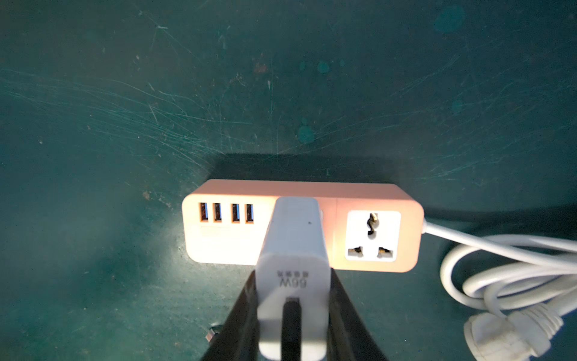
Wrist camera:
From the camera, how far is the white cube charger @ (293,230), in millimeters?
87 millimeters

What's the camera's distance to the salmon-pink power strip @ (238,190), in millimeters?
140 millimeters

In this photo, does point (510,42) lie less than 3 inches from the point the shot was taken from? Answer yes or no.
no

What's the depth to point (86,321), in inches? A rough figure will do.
8 inches

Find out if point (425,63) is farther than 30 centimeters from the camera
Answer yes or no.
no

